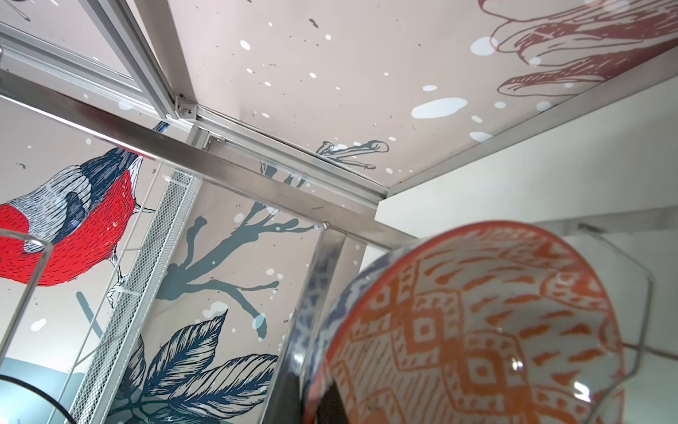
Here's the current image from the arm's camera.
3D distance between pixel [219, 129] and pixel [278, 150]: 11.4 cm.
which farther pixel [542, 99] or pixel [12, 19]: Pixel [12, 19].
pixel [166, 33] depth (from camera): 36.8 cm.
